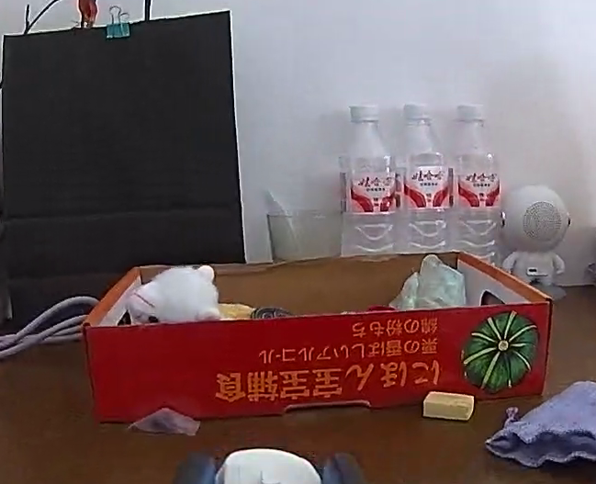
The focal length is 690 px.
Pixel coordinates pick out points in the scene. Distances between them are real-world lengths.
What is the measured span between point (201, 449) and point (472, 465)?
0.165 metres

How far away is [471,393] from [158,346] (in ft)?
0.716

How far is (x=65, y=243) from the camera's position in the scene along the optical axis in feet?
2.237

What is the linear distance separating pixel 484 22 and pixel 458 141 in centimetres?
16.0

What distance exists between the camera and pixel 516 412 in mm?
431

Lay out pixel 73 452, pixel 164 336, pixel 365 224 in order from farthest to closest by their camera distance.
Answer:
pixel 365 224, pixel 164 336, pixel 73 452

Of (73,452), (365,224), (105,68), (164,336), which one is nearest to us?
(73,452)

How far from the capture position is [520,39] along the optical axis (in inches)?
31.43

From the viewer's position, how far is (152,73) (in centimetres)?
67.1

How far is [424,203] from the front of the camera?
75.8 cm

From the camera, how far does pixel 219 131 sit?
2.212 feet

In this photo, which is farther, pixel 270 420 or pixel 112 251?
pixel 112 251

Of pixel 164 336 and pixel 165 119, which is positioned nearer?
pixel 164 336

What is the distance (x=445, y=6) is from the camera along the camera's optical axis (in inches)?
30.95

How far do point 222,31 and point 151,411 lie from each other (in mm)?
391

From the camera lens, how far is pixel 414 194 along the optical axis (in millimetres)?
757

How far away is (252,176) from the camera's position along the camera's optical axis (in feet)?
2.611

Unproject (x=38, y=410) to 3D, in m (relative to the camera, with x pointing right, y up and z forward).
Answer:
(-0.192, -0.122, 0.472)

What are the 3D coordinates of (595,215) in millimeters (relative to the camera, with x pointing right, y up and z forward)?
(386, 40, 834)

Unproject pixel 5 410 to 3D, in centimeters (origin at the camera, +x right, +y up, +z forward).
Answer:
(-21.8, -12.4, 46.9)

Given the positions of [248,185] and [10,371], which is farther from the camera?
[248,185]

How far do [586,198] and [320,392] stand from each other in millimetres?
541

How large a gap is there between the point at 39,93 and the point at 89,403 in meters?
0.350
